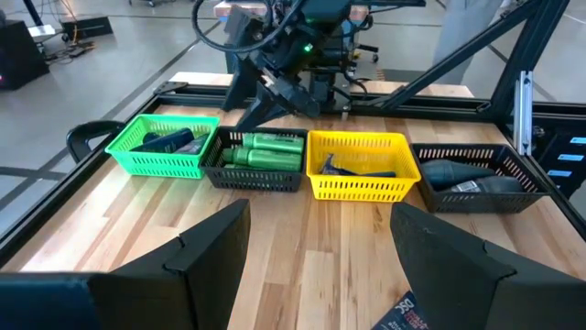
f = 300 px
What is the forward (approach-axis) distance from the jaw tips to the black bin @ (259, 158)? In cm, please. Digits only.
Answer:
32.8
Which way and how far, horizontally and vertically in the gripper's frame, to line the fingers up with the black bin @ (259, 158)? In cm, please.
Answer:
left: 6.5, then down: 8.4
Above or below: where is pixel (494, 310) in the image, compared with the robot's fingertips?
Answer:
below
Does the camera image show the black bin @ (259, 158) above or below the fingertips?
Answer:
above
